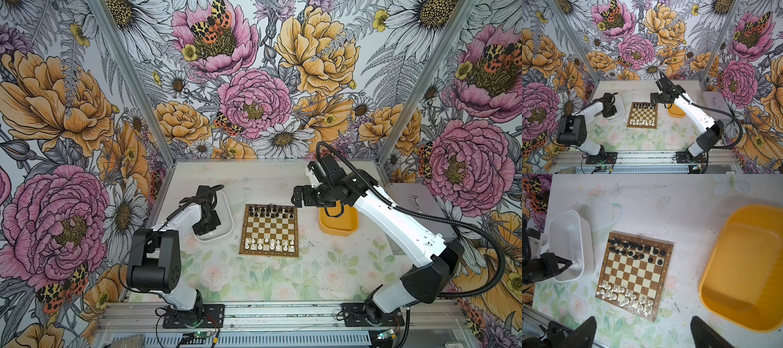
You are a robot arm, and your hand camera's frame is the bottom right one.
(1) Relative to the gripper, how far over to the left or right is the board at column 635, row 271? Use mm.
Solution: That's 26 mm left.
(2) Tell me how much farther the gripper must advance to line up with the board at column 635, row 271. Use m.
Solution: 0.230 m forward.
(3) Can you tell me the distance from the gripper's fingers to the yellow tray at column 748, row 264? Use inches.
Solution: About 13.0 in from the yellow tray at column 748, row 264.
